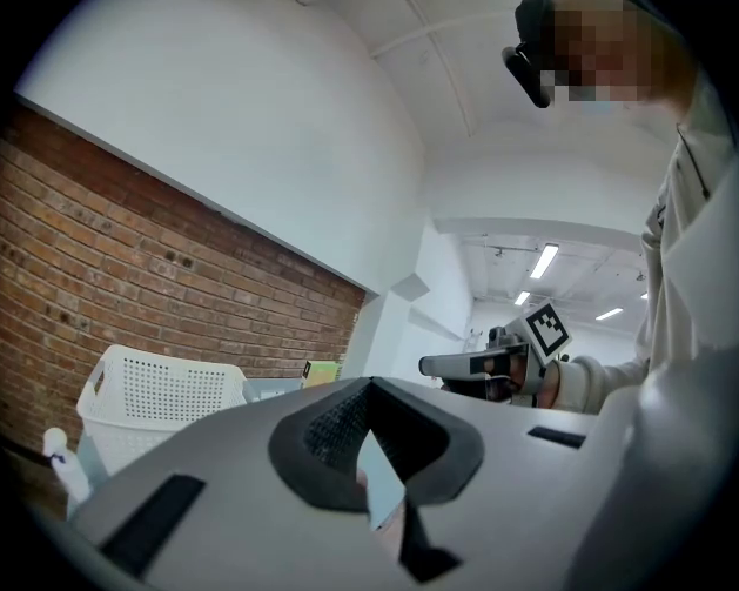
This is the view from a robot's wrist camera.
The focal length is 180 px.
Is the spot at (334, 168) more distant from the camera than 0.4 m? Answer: Yes
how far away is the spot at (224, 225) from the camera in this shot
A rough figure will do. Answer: About 0.6 m
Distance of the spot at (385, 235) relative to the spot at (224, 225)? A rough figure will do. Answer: About 1.0 m
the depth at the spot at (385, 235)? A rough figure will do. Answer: About 1.2 m
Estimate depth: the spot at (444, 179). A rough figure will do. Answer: About 1.4 m
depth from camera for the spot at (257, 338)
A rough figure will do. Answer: About 0.8 m
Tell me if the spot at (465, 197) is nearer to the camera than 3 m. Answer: Yes
